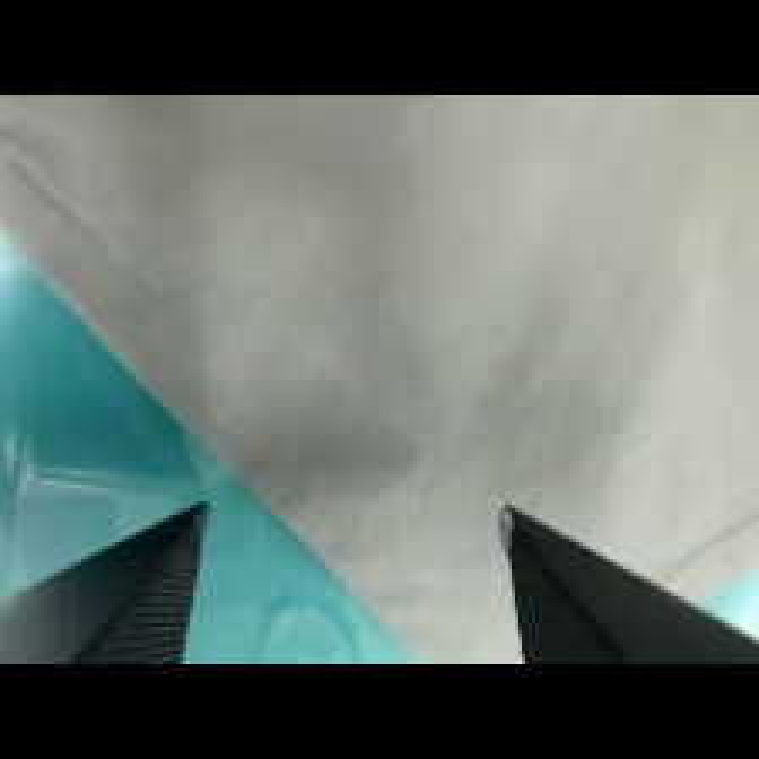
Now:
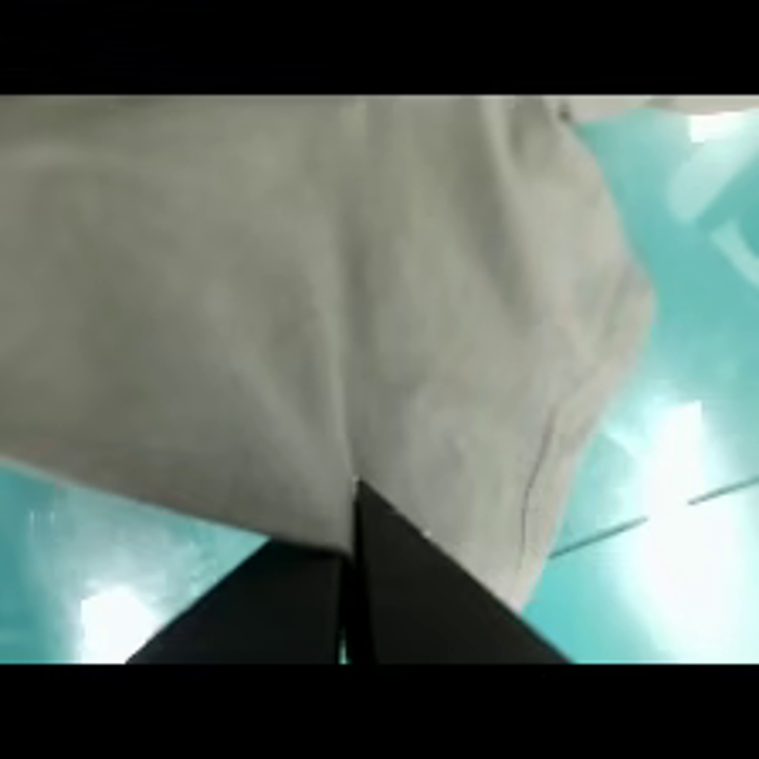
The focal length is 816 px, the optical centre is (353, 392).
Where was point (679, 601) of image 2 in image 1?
out of view
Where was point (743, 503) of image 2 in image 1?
out of view
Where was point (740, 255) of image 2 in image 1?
out of view
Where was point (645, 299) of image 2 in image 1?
out of view
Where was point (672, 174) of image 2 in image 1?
out of view
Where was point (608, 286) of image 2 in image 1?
out of view
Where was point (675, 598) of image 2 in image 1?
out of view
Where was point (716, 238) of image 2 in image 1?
out of view
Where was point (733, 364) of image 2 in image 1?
out of view
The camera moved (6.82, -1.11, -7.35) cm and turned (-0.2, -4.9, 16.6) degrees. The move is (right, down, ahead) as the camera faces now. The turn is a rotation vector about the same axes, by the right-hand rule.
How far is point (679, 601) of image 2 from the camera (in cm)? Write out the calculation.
Match in image 1: out of view, so can't triangulate
Depth: about 37.0 cm
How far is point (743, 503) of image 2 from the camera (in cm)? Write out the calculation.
Match in image 1: out of view, so can't triangulate
Depth: about 35.5 cm
